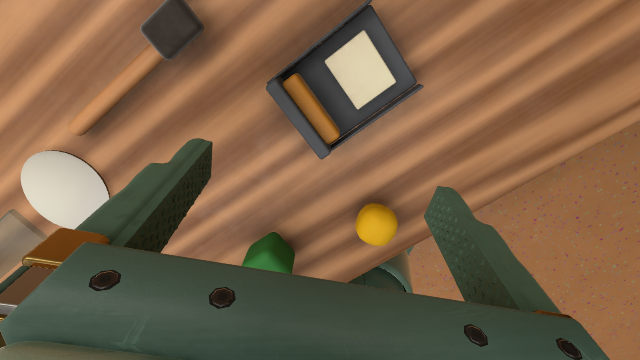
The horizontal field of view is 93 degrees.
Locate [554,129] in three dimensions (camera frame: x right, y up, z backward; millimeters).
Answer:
(262, 56, -342)

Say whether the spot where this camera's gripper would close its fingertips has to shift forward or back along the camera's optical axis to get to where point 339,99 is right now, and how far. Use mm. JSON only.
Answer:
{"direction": "forward", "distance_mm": 171}

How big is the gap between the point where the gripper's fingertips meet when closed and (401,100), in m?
0.191

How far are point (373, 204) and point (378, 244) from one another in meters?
0.047

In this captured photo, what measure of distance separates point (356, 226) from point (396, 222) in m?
0.047

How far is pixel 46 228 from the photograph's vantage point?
41.4 centimetres

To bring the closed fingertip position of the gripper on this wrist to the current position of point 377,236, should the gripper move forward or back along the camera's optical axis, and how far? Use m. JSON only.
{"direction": "forward", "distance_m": 0.196}

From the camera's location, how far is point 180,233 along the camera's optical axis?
41.0 cm

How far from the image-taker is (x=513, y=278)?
0.099m

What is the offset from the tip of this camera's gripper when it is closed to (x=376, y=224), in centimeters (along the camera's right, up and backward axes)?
(6.1, -5.0, -19.3)

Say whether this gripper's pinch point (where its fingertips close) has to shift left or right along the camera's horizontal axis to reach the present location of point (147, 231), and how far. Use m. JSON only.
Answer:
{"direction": "left", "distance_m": 0.053}

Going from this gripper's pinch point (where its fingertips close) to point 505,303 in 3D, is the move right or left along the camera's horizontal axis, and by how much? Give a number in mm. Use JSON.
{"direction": "right", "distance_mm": 55}

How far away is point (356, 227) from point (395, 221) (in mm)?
46

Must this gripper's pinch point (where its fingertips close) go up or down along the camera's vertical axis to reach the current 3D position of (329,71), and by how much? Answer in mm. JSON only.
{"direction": "up", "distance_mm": 112}

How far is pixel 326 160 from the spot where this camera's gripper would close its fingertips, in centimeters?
21.3

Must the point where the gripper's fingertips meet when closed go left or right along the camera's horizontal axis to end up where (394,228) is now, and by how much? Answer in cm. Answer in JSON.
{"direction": "right", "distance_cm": 8.3}

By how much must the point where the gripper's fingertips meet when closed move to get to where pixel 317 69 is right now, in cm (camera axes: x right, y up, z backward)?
(-0.5, 11.4, -16.0)

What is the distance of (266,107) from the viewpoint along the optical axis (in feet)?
1.125

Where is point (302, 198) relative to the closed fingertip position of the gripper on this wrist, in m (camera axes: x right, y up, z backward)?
(-0.024, -0.023, -0.232)

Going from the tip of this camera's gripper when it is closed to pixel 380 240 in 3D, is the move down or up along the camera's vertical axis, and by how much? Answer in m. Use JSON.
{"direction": "down", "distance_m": 0.069}
